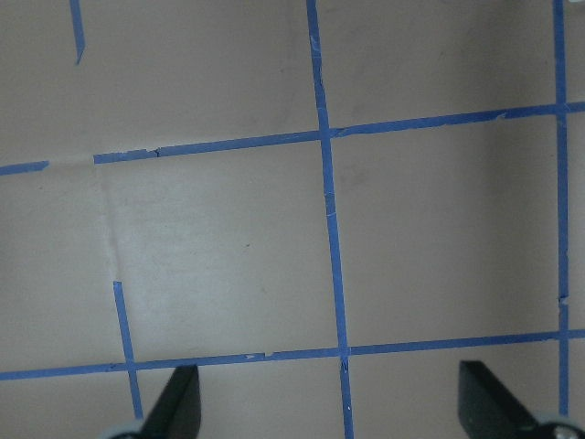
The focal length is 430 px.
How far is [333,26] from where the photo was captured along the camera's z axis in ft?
1.389

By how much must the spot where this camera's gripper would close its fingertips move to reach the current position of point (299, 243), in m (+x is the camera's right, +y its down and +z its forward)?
(-0.006, -0.032, 0.298)

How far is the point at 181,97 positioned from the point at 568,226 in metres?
0.423

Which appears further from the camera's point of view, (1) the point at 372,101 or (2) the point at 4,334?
(2) the point at 4,334

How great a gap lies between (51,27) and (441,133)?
16.42 inches

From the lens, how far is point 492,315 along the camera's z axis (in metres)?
0.458

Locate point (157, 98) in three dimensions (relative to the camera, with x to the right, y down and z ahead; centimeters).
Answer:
(-14.3, -12.7, 44.4)

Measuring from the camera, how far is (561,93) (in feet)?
1.379

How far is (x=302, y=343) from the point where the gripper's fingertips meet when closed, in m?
0.326

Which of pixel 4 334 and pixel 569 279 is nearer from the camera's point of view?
pixel 569 279

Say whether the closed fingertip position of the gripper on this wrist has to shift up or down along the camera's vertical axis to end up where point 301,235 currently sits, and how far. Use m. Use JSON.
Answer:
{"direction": "up", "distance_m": 0.040}

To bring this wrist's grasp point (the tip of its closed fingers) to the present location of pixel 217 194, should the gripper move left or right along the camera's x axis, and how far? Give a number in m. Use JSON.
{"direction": "left", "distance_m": 0.095}

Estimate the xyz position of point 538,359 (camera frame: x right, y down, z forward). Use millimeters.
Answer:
(267, 153, 463)

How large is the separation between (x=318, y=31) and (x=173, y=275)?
0.300m

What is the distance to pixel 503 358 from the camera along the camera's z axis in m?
0.465

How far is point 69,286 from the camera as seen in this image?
48.0 centimetres

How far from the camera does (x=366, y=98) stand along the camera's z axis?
432 millimetres

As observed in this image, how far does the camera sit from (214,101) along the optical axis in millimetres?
441

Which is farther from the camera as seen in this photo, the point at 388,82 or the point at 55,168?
the point at 55,168

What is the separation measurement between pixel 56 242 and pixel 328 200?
0.306m

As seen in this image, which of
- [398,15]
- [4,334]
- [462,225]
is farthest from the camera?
[4,334]

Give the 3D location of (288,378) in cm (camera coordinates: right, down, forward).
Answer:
(-0.7, 18.0, 48.3)

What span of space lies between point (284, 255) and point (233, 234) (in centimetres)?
6.0

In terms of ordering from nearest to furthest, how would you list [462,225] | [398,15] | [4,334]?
1. [398,15]
2. [462,225]
3. [4,334]

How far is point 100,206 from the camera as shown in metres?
0.464

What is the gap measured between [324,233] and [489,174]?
0.592 ft

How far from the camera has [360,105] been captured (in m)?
0.433
